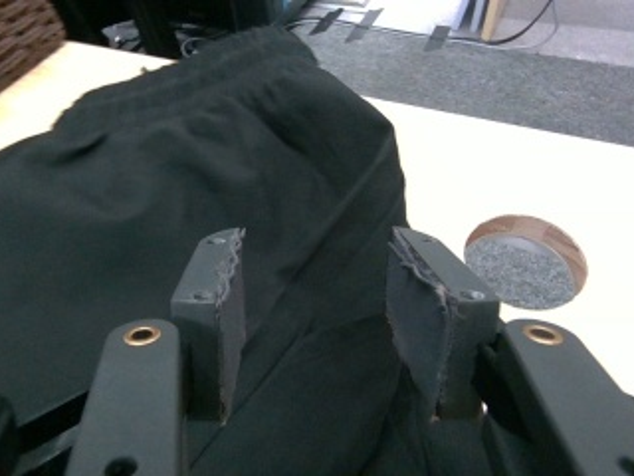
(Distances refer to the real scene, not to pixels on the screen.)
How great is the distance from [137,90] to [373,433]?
0.270 m

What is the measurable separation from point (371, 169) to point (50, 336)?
18.5 cm

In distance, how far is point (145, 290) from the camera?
215mm

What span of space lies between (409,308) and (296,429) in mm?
103

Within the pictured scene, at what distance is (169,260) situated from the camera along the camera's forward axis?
0.731ft

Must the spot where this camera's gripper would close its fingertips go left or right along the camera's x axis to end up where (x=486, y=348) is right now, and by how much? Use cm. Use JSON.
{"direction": "right", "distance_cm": 2.9}

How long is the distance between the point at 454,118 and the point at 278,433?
0.194m

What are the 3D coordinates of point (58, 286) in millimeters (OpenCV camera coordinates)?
(-137, 26, 217)

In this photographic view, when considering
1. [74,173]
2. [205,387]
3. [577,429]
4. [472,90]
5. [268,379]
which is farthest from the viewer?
[472,90]

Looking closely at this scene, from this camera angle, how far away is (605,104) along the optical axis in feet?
3.790

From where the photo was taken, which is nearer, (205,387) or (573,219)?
(205,387)

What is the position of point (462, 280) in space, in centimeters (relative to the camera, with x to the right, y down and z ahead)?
(2.5, 0.7, 7.8)

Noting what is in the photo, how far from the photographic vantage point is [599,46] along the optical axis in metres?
1.282

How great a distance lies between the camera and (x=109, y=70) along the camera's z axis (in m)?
0.330

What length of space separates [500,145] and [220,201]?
0.154 m

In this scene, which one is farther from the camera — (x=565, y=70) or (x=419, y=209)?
(x=565, y=70)

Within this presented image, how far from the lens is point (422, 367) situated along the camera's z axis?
84 millimetres

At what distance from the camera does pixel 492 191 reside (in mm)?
221

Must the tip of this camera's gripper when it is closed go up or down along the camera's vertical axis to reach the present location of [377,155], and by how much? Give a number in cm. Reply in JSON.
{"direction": "up", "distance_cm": 5.1}

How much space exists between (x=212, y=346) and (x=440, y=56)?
1.447 meters

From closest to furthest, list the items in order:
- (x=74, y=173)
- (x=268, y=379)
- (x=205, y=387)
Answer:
(x=205, y=387) < (x=268, y=379) < (x=74, y=173)

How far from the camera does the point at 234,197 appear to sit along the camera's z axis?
239 mm

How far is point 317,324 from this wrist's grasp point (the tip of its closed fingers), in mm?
87

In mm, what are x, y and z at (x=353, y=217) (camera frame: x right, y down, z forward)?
(18, -11, 221)

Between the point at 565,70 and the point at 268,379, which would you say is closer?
the point at 268,379

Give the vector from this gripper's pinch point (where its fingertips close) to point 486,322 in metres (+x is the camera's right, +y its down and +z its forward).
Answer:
(0.028, 0.007, -0.040)

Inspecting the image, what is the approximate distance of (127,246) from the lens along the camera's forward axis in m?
0.226
